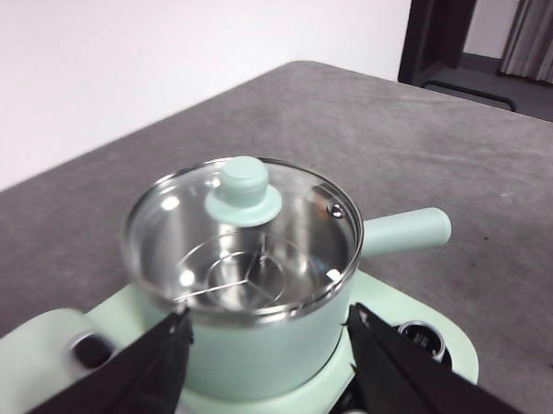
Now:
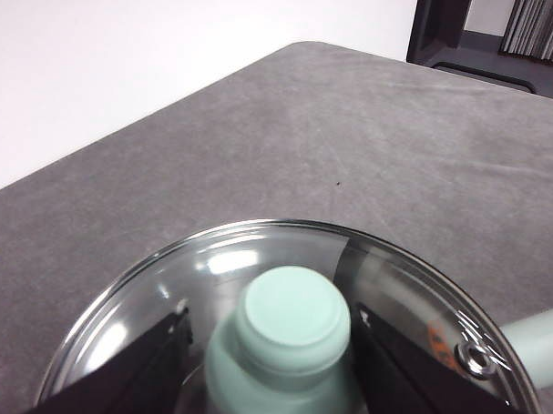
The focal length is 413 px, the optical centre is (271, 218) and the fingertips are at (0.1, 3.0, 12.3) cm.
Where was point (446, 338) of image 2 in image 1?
[323, 204]
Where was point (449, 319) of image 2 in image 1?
[326, 197]
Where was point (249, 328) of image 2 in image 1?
[224, 175]
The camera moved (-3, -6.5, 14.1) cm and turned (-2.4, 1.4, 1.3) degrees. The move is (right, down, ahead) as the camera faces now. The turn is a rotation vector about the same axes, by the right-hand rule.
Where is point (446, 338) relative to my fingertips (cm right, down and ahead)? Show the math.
Same point in image 1: (323, 204)
Lens distortion: small
With the camera's turn undone = (323, 204) rotated by (2.4, -1.4, -1.3) degrees = (312, 186)
Disparity in y = 186 − 338 = -152 px
Pixels from centre = 186 − 218 = -32 px
Depth = (focal length × move down − pixels from centre × move ahead) / disparity = (413 × (-6.5) − (-32) × 14.1) / (-152) = (-2684.5 − (-451.2)) / (-152) = -2233.3 / (-152) = 14.7 cm
Right of the camera = (x − centre x) × depth / focal length = (446 − 271) × 14.7 / 413 = 6.2 cm
Down from the camera = (y − centre y) × depth / focal length = (338 − 218) × 14.7 / 413 = 4.3 cm
Offset = (right, down, depth) − fingertips = (6.2, 4.3, 14.7) − (0.1, 3.0, 12.3) = (6.1, 1.3, 2.4) cm
Is that point where the fingertips would close? no
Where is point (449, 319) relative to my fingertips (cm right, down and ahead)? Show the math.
Same point in image 1: (326, 197)
Lens distortion: small
With the camera's turn undone = (326, 197) rotated by (2.4, -1.4, -1.3) degrees = (315, 179)
Disparity in y = 179 − 319 = -140 px
Pixels from centre = 179 − 218 = -39 px
Depth = (focal length × move down − pixels from centre × move ahead) / disparity = (413 × (-6.5) − (-39) × 14.1) / (-140) = (-2684.5 − (-549.9)) / (-140) = -2134.6 / (-140) = 15.2 cm
Right of the camera = (x − centre x) × depth / focal length = (449 − 271) × 15.2 / 413 = 6.6 cm
Down from the camera = (y − centre y) × depth / focal length = (319 − 218) × 15.2 / 413 = 3.7 cm
Offset = (right, down, depth) − fingertips = (6.6, 3.7, 15.2) − (0.1, 3.0, 12.3) = (6.5, 0.7, 2.9) cm
Is that point where the fingertips would close? no
